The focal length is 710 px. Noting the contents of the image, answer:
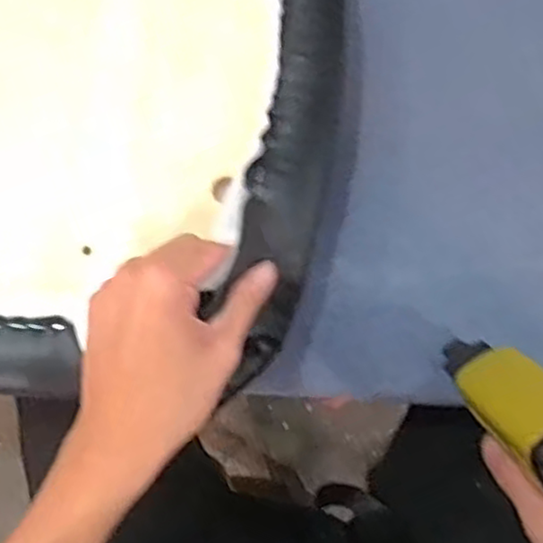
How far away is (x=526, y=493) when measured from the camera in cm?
40.3

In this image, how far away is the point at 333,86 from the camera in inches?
19.14

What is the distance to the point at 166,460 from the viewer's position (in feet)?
1.21

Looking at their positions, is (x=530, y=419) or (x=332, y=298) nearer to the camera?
(x=530, y=419)

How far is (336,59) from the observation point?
486mm

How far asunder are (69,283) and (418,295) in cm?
23.5

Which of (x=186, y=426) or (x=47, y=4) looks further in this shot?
(x=47, y=4)

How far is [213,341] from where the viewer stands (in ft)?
1.23

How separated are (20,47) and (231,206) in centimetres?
19.5

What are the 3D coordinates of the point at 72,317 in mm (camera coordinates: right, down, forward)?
(-125, 29, 432)

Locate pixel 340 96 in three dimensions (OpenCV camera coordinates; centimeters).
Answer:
(4.6, -12.2, 49.1)

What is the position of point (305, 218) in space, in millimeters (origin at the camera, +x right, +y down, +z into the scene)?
(21, -36, 469)

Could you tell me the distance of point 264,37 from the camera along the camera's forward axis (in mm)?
467

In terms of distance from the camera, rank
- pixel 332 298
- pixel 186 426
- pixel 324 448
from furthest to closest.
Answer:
pixel 324 448 > pixel 332 298 > pixel 186 426

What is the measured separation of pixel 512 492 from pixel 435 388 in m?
0.10

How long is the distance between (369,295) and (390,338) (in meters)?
0.03

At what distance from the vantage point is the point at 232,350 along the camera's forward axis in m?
0.39

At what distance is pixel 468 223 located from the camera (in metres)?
0.51

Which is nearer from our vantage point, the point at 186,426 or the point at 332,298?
the point at 186,426

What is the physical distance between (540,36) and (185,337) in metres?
0.36

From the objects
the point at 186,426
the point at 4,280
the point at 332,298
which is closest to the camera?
the point at 186,426

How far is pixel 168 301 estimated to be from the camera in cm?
35.4

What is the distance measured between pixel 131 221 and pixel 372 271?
168mm
